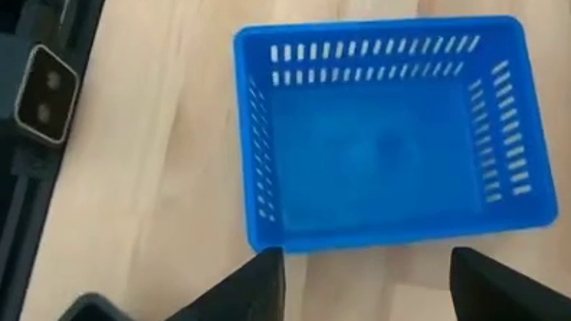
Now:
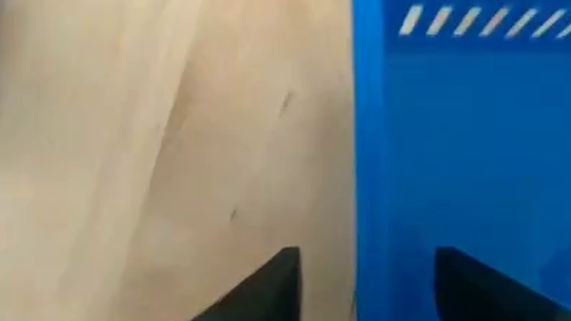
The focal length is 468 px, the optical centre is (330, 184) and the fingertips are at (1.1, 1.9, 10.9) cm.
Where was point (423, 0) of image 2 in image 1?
[276, 70]
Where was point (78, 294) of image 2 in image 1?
[136, 212]
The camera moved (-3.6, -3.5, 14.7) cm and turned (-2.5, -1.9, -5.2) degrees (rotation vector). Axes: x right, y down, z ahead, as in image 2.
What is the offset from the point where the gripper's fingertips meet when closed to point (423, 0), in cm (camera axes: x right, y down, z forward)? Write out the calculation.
Same point in image 1: (276, 70)
Lens distortion: small
With the camera's turn undone = (276, 70) rotated by (2.5, 1.9, 5.2) degrees = (303, 45)
Parallax in x = 303 - 423 = -120 px
Pixels from centre = 303 - 330 = -27 px
Depth = (focal length * move right - pixels from centre * move ahead) / parallax = (468 * (-3.6) - (-27) * 14.7) / (-120) = (-1684.8 - (-396.9)) / (-120) = -1287.9 / (-120) = 10.7 cm
Right of the camera = (x - centre x) * depth / focal length = (423 - 330) * 10.7 / 468 = 2.1 cm
Down from the camera = (y - centre y) * depth / focal length = (0 - 184) * 10.7 / 468 = -4.2 cm
Offset = (right, down, depth) - fingertips = (2.1, -4.2, 10.7) - (1.1, 1.9, 10.9) = (1.0, -6.1, -0.2) cm
Is that point where the fingertips would close? no
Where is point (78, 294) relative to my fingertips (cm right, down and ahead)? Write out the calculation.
Same point in image 1: (136, 212)
Lens distortion: small
With the camera's turn undone = (136, 212) rotated by (2.5, 1.9, 5.2) degrees = (153, 175)
Parallax in y = 175 - 294 = -119 px
Pixels from centre = 175 - 184 = -9 px
Depth = (focal length * move down - pixels from centre * move ahead) / parallax = (468 * (-3.5) - (-9) * 14.7) / (-119) = (-1638 - (-132.3)) / (-119) = -1505.7 / (-119) = 12.7 cm
Right of the camera = (x - centre x) * depth / focal length = (78 - 330) * 12.7 / 468 = -6.8 cm
Down from the camera = (y - centre y) * depth / focal length = (294 - 184) * 12.7 / 468 = 3.0 cm
Offset = (right, down, depth) - fingertips = (-6.8, 3.0, 12.7) - (1.1, 1.9, 10.9) = (-7.9, 1.1, 1.8) cm
Is that point where the fingertips would close? no
